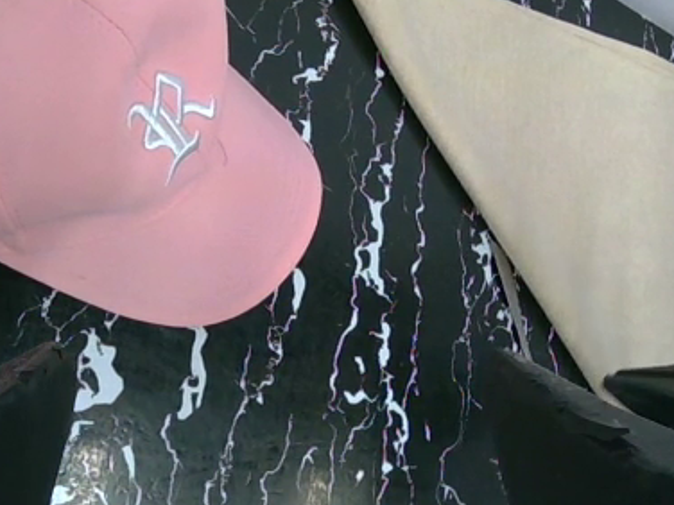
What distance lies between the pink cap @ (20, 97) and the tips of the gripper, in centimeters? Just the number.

16.8

